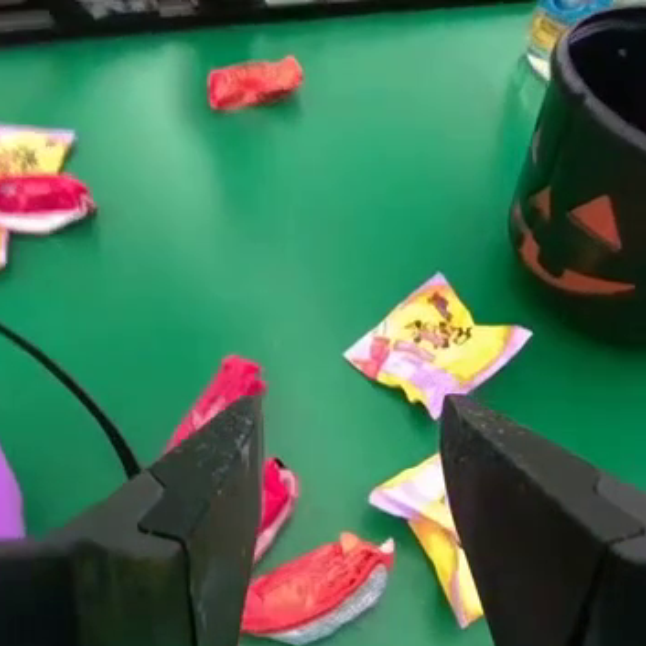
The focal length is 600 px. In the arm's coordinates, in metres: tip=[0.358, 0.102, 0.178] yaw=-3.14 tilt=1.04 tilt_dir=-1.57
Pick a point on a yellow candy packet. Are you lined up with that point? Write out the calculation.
Yellow candy packet: pixel (427, 354)
Going straight down, the gripper lands at: (319, 631)
Gap right in the picture: about 0.061 m
Gap up in the picture: about 0.137 m
Picture right, in the arm's axes = (cos(yaw), sin(yaw)) = (cos(-3.14), sin(-3.14)) = (-1.000, -0.002)
Picture up, in the arm's axes = (-sin(yaw), cos(yaw)) = (0.002, -1.000)
Move = gap right * picture right + gap up * picture up = 0.061 * (-1.000, -0.002) + 0.137 * (0.002, -1.000) = (-0.061, -0.137) m
Goal = tip + move = (0.358, 0.102) + (-0.061, -0.137) = (0.297, -0.035) m
Distance to move = sqrt((-0.061)^2 + (-0.137)^2) = 0.150 m
Lined up (within 0.02 m)? 0.150 >= 0.02, so no
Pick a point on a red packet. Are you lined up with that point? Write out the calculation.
Red packet: pixel (251, 83)
Going straight down, the gripper lands at: (319, 631)
Gap right in the picture: about -0.047 m
Gap up in the picture: about 0.403 m
Picture right, in the arm's axes = (cos(yaw), sin(yaw)) = (cos(-3.14), sin(-3.14)) = (-1.000, -0.002)
Picture up, in the arm's axes = (-sin(yaw), cos(yaw)) = (0.002, -1.000)
Move = gap right * picture right + gap up * picture up = -0.047 * (-1.000, -0.002) + 0.403 * (0.002, -1.000) = (0.048, -0.403) m
Goal = tip + move = (0.358, 0.102) + (0.048, -0.403) = (0.406, -0.301) m
Distance to move = sqrt(0.048^2 + (-0.403)^2) = 0.406 m
Lined up (within 0.02 m)? 0.406 >= 0.02, so no
